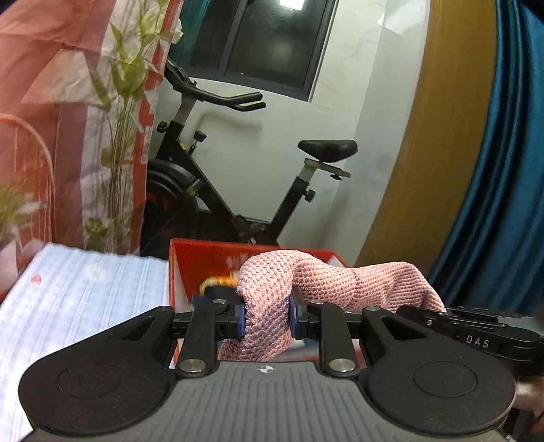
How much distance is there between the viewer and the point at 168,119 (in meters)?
0.999

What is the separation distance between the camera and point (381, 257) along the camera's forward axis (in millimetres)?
819

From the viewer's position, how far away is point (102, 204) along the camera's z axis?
0.675 m

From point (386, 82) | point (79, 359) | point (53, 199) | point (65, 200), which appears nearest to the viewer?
point (79, 359)

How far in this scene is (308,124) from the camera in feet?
4.029

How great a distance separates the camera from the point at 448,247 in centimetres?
76.3

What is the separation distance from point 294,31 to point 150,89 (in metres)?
0.948

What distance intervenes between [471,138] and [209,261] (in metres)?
0.920

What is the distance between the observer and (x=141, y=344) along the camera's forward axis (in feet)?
0.214

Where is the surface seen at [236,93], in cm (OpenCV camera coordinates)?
(-16.2, -71.4, 117.5)

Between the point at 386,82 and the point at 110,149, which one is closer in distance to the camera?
the point at 110,149

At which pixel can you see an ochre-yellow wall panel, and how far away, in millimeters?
[432,153], 669 millimeters

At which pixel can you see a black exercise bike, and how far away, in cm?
[211, 191], 107.9 cm

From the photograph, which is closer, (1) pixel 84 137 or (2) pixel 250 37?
(1) pixel 84 137

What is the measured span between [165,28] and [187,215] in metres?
0.802

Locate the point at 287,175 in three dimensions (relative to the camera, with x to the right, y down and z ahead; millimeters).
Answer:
(103, -295, 1333)

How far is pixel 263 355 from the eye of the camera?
134 millimetres

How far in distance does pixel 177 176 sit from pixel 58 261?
69.7 centimetres

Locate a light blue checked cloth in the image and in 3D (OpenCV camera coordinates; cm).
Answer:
[78, 299], at (-33.2, 12.1, 34.3)

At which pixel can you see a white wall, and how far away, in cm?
[357,112], 118.6 cm

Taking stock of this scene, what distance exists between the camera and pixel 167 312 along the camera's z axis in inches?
3.59
